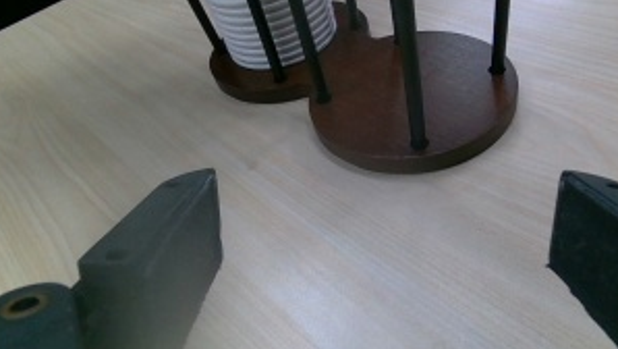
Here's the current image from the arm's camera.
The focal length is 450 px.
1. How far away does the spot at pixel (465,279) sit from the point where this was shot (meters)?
Close to 0.161 meters.
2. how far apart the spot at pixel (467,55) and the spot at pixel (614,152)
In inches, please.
roughly 3.5 inches
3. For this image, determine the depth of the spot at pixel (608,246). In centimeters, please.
Depth: 7.7 centimeters.
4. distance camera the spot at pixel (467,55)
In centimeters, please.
It's about 23.5 centimeters away.
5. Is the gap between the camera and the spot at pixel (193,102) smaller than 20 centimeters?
no
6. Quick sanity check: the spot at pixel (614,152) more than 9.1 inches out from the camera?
no
